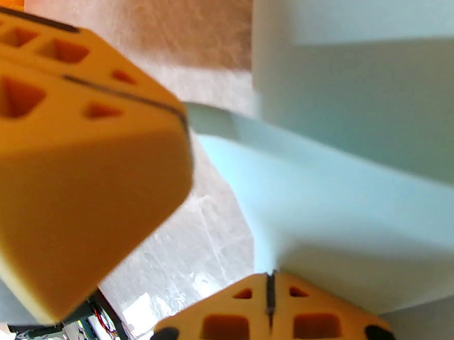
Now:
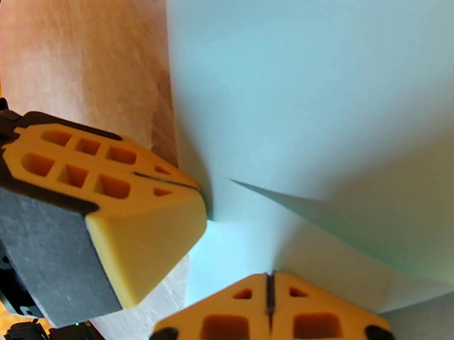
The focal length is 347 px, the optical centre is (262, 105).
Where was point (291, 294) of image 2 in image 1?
on the gripper
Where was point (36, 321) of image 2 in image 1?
hidden
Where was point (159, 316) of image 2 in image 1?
[190, 283]
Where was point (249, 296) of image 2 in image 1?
on the gripper
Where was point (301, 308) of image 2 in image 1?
on the gripper
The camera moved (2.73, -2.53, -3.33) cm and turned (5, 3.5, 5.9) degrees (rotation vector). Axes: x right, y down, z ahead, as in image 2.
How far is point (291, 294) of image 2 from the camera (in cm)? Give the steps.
In image 1: it moves with the camera, so can't triangulate
Estimated depth ≈ 7.8 cm
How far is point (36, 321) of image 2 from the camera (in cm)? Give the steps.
In image 1: hidden, so can't triangulate
Estimated depth ≈ 30.2 cm
